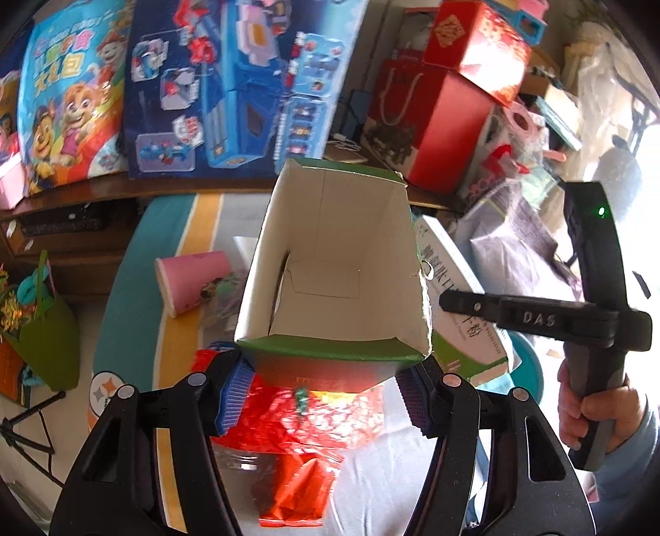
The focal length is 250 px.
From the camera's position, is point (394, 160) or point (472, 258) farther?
point (394, 160)

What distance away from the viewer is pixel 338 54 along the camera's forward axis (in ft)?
1.06

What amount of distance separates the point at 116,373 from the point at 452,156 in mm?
857

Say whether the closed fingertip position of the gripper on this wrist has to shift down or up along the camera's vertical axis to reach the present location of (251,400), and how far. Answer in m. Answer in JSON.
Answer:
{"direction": "down", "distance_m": 0.062}

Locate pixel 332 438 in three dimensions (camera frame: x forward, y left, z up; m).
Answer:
(0.174, -0.008, -0.140)

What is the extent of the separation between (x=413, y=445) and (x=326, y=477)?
118 mm

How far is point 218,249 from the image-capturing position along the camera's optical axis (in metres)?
0.37

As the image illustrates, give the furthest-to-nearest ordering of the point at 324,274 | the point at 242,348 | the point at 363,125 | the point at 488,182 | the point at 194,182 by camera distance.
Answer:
1. the point at 363,125
2. the point at 488,182
3. the point at 194,182
4. the point at 324,274
5. the point at 242,348

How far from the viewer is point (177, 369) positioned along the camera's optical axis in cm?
23.3

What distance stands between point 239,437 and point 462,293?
7.67 inches

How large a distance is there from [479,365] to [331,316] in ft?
0.45

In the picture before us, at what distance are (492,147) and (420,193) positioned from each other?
0.943 feet

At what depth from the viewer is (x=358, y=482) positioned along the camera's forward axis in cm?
19.0

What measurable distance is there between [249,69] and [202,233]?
0.30m

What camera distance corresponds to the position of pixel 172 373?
0.23m

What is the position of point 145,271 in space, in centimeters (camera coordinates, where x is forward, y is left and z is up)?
(30.6, 25.9, -0.5)

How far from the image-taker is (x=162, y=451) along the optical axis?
0.537 feet

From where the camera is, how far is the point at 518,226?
2.127 ft

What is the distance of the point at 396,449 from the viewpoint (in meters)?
0.22

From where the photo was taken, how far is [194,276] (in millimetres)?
261

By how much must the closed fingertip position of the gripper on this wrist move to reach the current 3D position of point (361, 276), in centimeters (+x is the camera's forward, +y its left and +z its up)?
(1.3, -2.2, 3.0)

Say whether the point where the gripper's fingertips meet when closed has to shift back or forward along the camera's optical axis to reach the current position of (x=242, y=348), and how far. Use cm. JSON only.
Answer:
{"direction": "back", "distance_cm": 5.7}

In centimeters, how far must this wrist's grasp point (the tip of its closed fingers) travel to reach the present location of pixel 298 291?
2.7

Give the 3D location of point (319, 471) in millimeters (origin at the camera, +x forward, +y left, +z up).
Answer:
(172, 3, -181)

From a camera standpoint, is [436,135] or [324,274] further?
[436,135]

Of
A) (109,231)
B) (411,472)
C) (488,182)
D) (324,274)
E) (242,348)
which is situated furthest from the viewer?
(488,182)

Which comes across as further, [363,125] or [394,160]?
[363,125]
